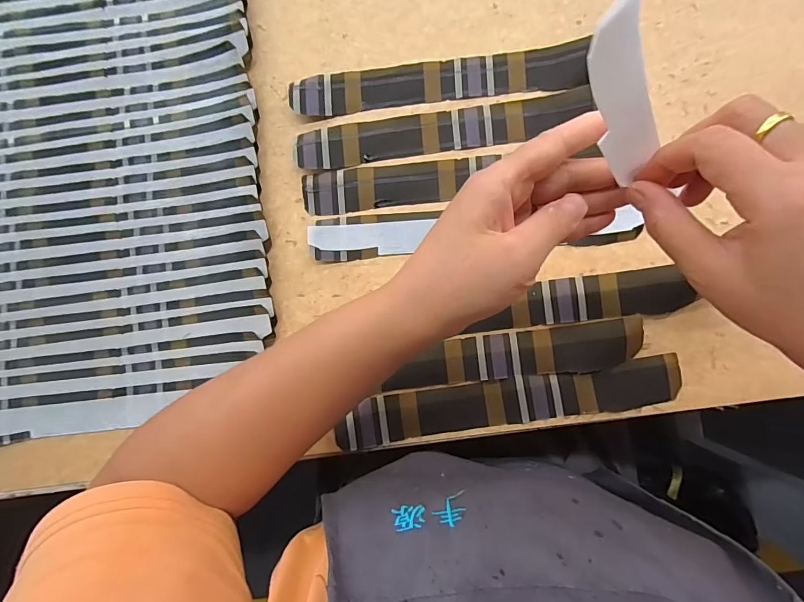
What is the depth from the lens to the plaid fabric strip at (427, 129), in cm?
34.0
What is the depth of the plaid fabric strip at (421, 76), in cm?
34.4
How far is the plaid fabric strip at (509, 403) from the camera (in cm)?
32.0
